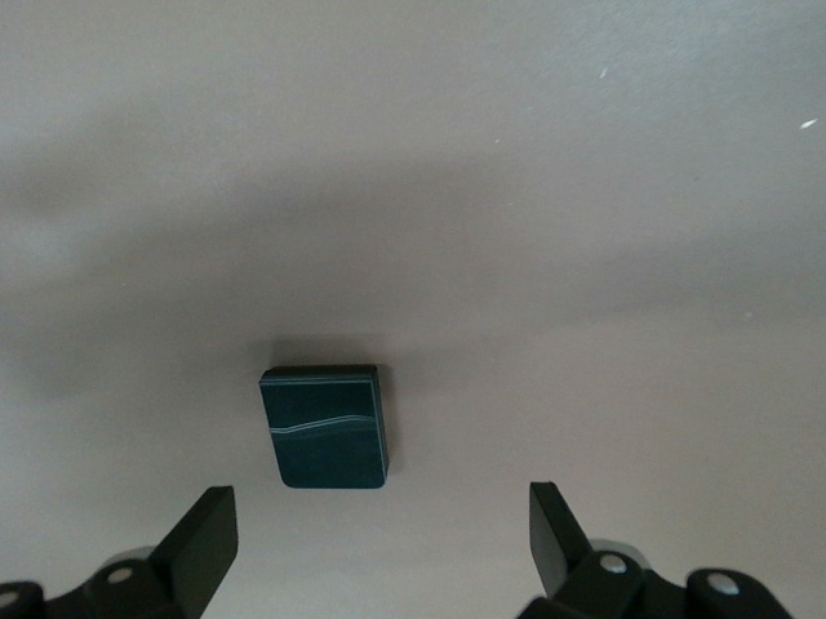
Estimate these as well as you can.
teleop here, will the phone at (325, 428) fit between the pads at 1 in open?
Nope
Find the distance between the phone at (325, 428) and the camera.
That's 0.30 m.
